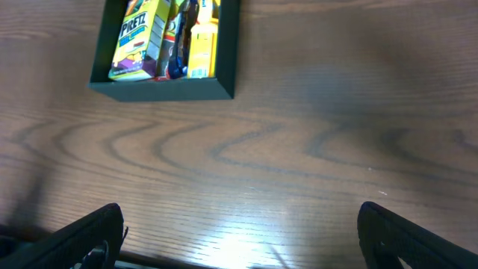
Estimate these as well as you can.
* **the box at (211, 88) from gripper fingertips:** 0.264 meters
